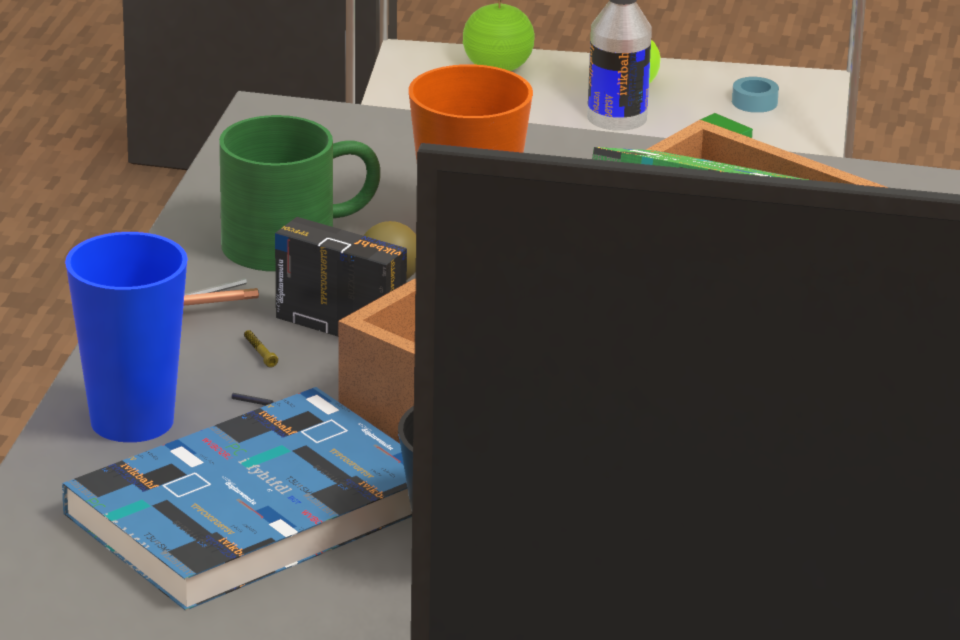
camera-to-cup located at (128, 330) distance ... 7 ft
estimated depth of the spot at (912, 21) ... 15 ft
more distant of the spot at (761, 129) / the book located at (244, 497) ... the spot at (761, 129)
